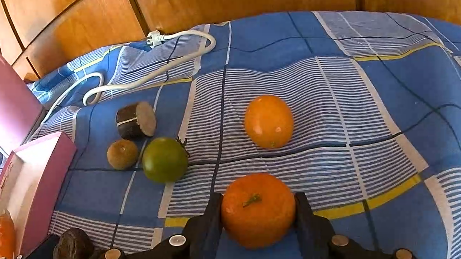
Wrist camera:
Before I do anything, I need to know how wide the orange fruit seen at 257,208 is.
about 1.4 inches
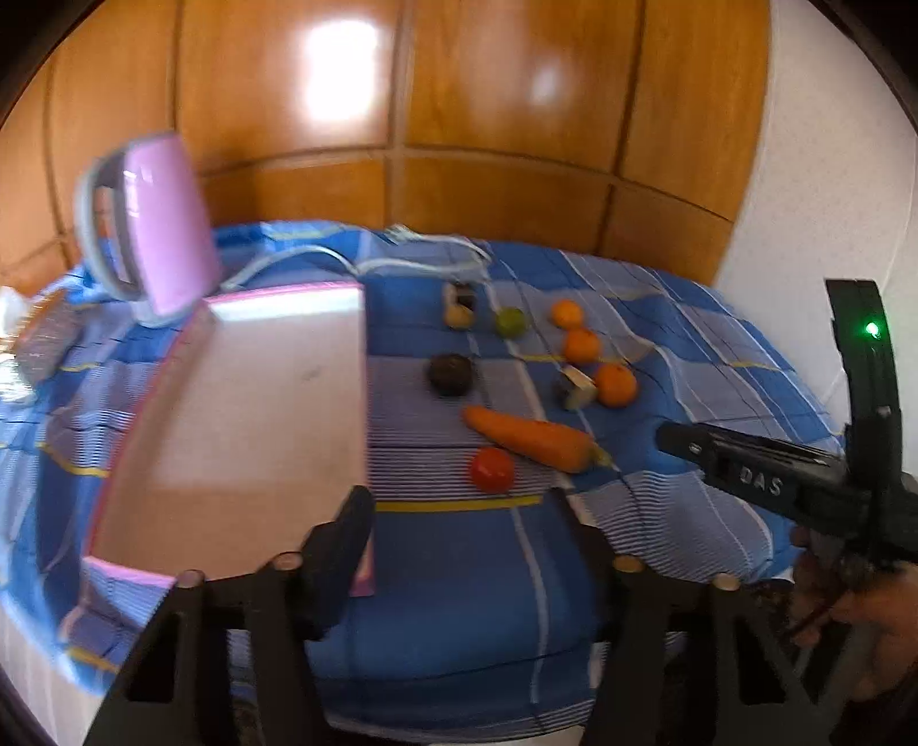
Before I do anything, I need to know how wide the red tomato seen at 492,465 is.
about 1.1 inches
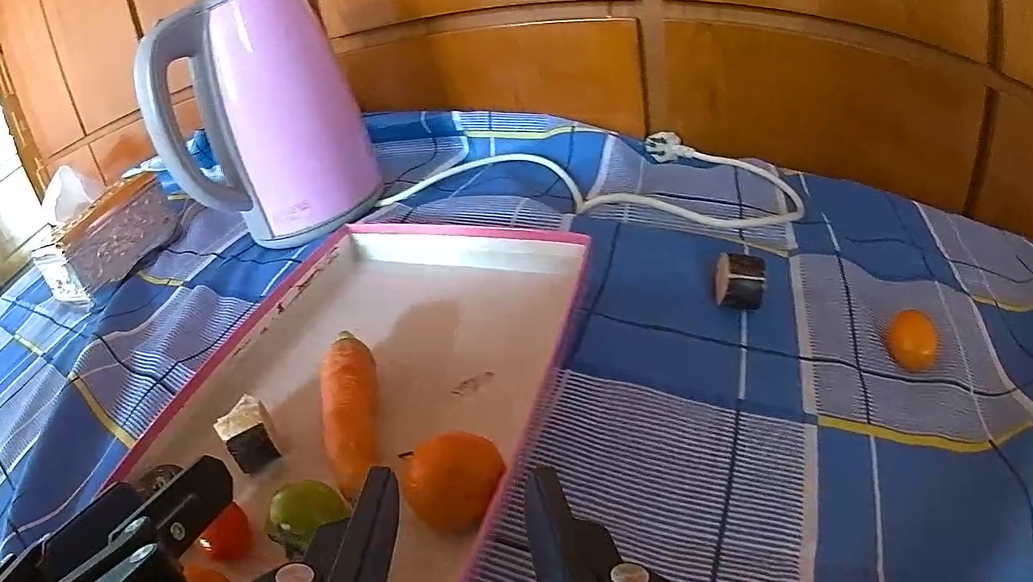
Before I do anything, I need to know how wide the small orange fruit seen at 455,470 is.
about 1.4 inches
